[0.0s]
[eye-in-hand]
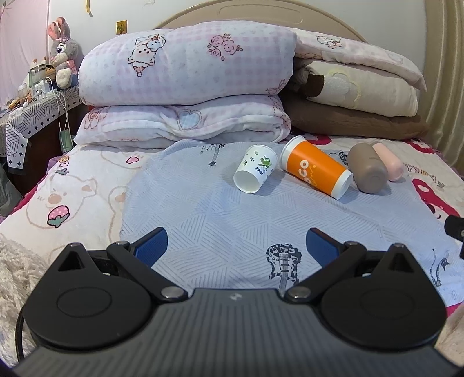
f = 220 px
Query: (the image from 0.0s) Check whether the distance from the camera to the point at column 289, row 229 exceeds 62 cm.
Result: no
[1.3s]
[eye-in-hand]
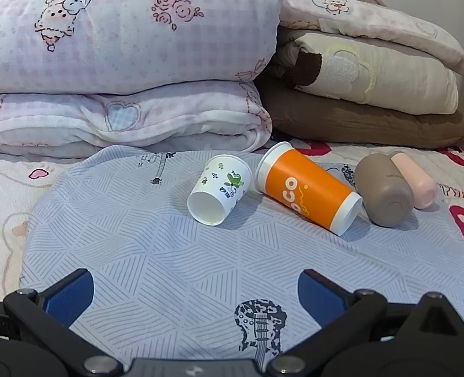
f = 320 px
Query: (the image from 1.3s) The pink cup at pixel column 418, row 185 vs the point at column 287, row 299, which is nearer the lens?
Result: point at column 287, row 299
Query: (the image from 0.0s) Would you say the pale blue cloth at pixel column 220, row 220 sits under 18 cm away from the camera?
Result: no
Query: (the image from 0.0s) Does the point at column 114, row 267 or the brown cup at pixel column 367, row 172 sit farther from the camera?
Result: brown cup at pixel column 367, row 172
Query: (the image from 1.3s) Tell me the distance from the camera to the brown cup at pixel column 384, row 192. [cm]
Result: 39.9
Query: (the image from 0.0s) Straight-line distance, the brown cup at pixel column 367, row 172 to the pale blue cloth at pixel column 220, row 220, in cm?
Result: 29.4
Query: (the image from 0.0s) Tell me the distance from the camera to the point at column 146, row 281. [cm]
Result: 6.4
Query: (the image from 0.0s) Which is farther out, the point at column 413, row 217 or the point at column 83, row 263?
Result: point at column 413, row 217
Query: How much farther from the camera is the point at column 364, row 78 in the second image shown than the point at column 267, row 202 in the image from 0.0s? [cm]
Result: 26.1
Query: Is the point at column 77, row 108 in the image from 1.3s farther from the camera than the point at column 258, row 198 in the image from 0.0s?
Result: yes
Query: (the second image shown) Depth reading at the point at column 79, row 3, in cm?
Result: 44.7
